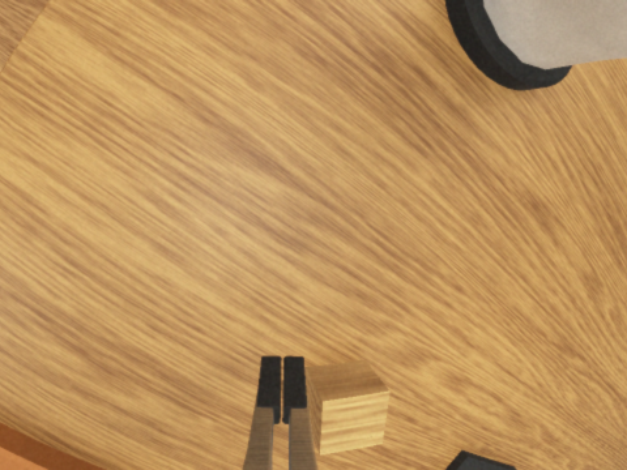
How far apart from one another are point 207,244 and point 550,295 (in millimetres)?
218

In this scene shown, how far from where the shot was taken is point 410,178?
0.194 meters

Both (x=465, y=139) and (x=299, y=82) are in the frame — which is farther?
(x=465, y=139)

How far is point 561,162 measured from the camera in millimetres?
220

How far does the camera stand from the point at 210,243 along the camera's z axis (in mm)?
175

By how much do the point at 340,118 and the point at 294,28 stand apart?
0.047m

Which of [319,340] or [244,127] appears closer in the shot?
[244,127]

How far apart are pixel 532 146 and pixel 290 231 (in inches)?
5.95

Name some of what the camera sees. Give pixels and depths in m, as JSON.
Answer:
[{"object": "block", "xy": [346, 406], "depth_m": 0.172}]

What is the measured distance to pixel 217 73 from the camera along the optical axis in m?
0.162

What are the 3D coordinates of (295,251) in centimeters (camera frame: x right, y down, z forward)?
(-0.8, 0.7, 18.6)

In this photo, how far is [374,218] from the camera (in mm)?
193

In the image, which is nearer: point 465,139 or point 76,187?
point 76,187

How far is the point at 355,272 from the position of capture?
196 millimetres

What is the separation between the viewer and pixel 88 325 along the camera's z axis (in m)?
0.166

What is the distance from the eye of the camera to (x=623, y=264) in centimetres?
25.8

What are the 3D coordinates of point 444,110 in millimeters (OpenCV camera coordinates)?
(68, -63, 193)

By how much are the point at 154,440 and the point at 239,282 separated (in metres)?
0.102
